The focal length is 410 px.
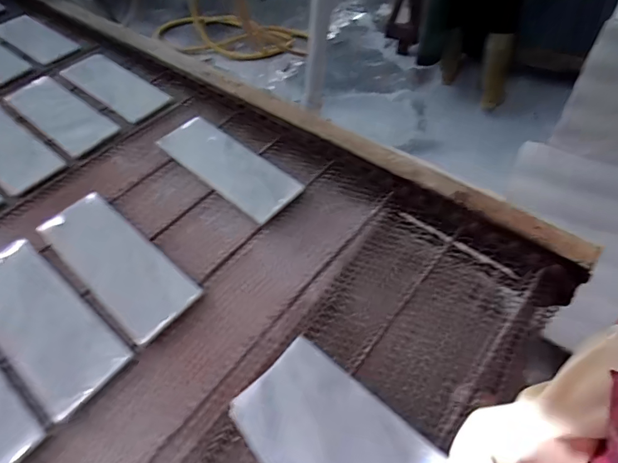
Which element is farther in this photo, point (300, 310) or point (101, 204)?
point (101, 204)

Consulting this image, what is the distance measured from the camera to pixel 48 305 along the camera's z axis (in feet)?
2.026

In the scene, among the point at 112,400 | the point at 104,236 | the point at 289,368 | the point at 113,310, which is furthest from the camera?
the point at 104,236

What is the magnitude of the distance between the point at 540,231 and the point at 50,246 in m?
0.812

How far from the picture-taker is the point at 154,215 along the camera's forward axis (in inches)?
29.42

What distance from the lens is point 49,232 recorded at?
2.342ft

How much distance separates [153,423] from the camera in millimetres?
542

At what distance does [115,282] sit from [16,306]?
0.132m

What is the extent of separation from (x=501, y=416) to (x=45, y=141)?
957mm

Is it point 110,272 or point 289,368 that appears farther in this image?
point 110,272

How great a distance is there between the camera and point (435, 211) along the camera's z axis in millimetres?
718

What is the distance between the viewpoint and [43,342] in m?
0.583

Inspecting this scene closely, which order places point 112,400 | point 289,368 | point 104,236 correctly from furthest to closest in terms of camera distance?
point 104,236 > point 112,400 > point 289,368

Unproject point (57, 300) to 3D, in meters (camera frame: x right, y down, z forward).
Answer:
(-0.369, 0.098, 0.625)

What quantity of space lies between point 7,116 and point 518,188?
5.202 feet

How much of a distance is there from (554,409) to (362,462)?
19.2 cm

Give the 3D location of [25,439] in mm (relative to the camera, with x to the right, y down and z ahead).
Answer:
(-336, 244, 524)

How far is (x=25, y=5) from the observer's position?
4.664ft

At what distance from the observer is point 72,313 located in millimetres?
614

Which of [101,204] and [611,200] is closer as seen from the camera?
[101,204]

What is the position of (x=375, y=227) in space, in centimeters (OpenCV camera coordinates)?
(11.4, -0.9, 70.6)

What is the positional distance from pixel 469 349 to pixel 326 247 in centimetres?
26.4

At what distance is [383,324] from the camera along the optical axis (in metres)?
0.598
